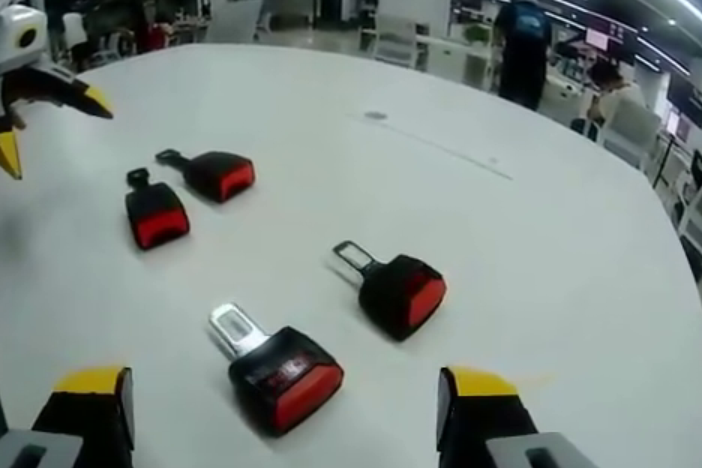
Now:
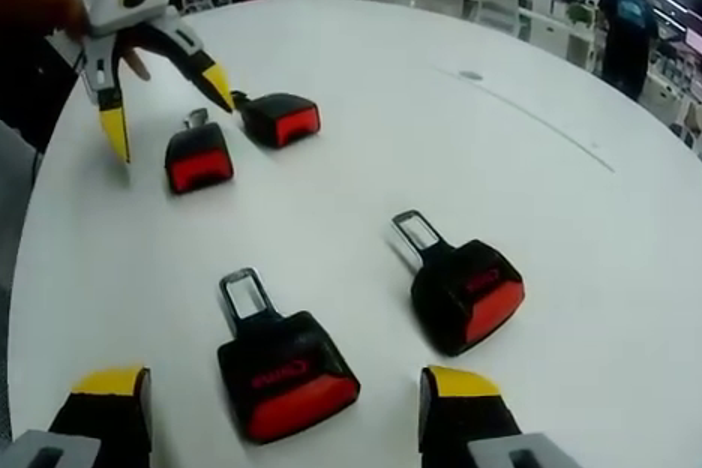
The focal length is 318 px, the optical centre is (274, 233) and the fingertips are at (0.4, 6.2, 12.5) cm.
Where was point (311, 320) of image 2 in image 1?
[293, 332]
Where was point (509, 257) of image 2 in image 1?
[429, 264]
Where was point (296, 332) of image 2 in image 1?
[286, 341]
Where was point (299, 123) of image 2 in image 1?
[238, 179]
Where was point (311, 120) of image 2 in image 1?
[247, 175]
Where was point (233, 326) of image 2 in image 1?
[225, 351]
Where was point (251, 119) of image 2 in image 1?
[193, 177]
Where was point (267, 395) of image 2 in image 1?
[282, 390]
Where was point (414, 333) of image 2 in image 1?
[368, 330]
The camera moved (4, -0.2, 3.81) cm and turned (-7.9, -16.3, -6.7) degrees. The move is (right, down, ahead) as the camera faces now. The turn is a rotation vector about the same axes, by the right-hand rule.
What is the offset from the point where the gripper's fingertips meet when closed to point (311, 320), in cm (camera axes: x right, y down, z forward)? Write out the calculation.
In image 1: (293, 332)
Lens distortion: small
Without the rotation = (293, 332) rotated by (7.9, 16.3, 6.7) degrees = (376, 296)
Disparity in x = 376 - 311 = 65 px
Pixels from centre = 376 - 274 = 102 px
Depth = (focal length * move right - pixels from centre * move ahead) / disparity = (318 * 4 - 102 * 3.81) / 65 = (1272 - 388.62) / 65 = 883.38 / 65 = 13.6 cm
Right of the camera = (x - centre x) * depth / focal length = (311 - 274) * 13.6 / 318 = 1.6 cm
Down from the camera = (y - centre y) * depth / focal length = (320 - 233) * 13.6 / 318 = 3.7 cm
From the fingertips = (right, down, depth) - fingertips = (1.6, 3.7, 13.6) - (0.4, 6.2, 12.5) = (1.2, -2.5, 1.1) cm
Would closing now pinch that exact spot? no
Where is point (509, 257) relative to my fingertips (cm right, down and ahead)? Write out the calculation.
In image 1: (429, 264)
Lens distortion: too large to triangulate
Estimated depth ≈ 16.4 cm
Right of the camera ≈ 15.2 cm
Down from the camera ≈ 1.5 cm
From the fingertips = (right, down, depth) - fingertips = (15.2, 1.5, 16.4) - (0.4, 6.2, 12.5) = (14.8, -4.7, 3.9) cm
Would closing now pinch that exact spot? no
